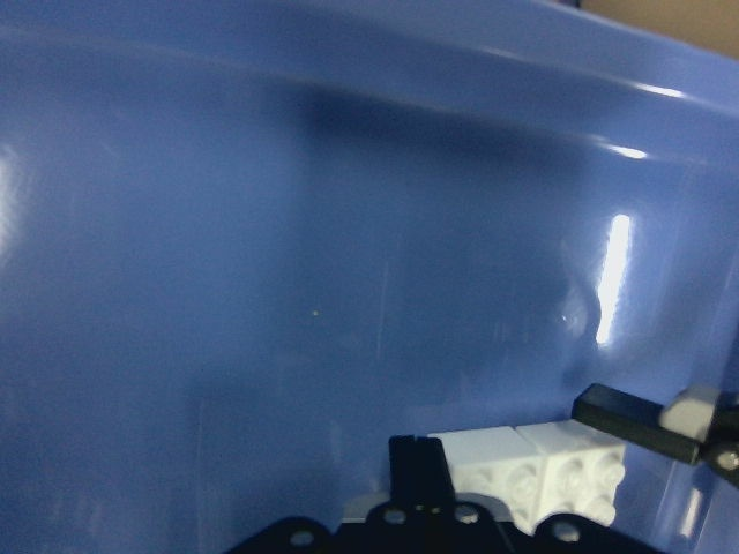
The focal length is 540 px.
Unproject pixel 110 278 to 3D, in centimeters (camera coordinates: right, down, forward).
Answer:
(-6.4, 0.0, 13.0)

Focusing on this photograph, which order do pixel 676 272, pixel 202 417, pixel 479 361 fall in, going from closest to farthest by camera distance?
pixel 202 417 → pixel 479 361 → pixel 676 272

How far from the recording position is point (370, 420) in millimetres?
166

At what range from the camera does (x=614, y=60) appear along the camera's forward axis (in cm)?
12.8

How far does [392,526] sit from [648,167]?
142mm

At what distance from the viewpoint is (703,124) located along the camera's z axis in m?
0.156

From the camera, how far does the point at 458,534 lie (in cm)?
10.7

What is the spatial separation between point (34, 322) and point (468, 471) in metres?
0.123

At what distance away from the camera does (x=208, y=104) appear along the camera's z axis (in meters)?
0.128

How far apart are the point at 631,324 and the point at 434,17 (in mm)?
135

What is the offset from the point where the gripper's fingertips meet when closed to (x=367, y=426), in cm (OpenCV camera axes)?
(-1.4, -1.2, 0.6)

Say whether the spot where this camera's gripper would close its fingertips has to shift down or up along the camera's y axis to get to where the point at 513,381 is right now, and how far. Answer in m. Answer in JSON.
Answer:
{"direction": "up", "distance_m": 0.023}

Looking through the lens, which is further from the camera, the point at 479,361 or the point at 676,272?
the point at 676,272

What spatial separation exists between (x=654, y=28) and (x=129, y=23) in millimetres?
152

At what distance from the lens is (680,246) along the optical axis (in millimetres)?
192

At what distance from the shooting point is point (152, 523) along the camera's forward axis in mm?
150

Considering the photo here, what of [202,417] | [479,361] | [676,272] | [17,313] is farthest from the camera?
[676,272]

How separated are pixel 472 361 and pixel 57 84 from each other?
13.5cm

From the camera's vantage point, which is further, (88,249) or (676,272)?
(676,272)

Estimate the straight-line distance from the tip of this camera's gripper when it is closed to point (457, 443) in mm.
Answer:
18

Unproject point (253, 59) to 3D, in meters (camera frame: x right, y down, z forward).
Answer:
(-0.028, -0.051, 0.124)

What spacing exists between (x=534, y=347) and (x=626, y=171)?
0.066 m

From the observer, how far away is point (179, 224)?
13.2cm

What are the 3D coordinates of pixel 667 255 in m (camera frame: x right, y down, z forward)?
(0.106, -0.008, 0.191)

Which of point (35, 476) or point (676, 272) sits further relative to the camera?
point (676, 272)

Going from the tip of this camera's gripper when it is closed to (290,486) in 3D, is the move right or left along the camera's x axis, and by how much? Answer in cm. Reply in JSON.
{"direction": "left", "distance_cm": 3.7}

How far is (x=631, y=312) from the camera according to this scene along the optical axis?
192 millimetres
